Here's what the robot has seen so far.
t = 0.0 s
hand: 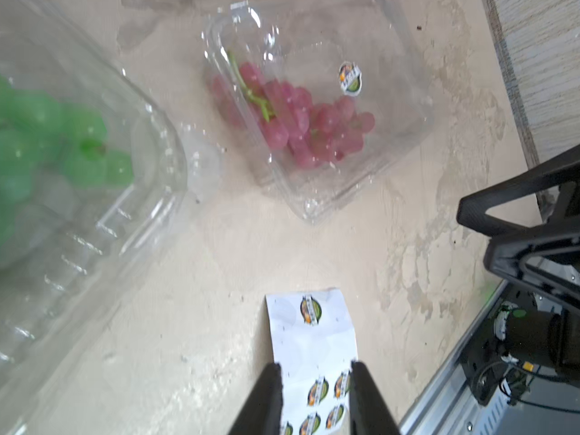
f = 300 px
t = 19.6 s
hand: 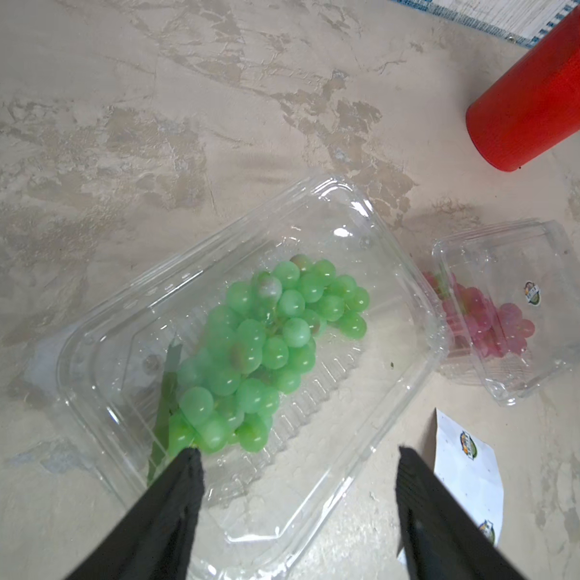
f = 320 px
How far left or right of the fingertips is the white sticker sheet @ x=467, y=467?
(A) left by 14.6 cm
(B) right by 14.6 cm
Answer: (B)
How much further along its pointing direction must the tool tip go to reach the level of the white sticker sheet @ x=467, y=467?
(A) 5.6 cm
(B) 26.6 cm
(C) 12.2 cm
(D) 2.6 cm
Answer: (C)
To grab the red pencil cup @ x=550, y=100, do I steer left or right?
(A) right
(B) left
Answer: (A)
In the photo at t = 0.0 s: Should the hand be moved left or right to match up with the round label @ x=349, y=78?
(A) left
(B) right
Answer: (B)
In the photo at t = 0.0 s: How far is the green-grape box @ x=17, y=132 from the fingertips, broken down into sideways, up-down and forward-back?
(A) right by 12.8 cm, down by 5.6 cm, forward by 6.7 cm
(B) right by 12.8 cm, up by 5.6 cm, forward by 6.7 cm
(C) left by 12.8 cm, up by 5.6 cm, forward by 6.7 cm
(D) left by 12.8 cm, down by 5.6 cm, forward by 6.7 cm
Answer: (C)
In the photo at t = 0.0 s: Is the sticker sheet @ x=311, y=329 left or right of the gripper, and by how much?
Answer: Left by 0.6 cm.
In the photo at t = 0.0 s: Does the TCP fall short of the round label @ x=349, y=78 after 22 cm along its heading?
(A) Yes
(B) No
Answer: (B)
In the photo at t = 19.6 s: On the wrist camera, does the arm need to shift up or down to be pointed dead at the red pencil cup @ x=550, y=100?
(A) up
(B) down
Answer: (A)
